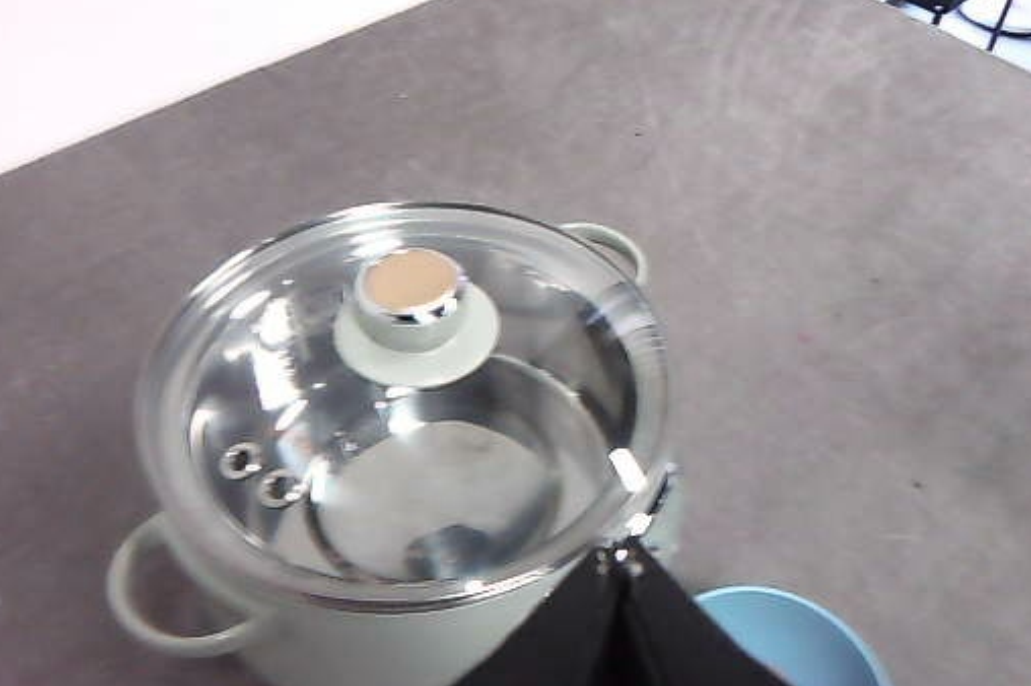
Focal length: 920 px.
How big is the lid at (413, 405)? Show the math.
Actual size ≈ 23.8 cm
Edges: (136, 405), (664, 405)
Size in the image = 664 - 136 = 528 px
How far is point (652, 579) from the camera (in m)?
0.12
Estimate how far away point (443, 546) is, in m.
0.46
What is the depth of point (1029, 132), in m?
0.82
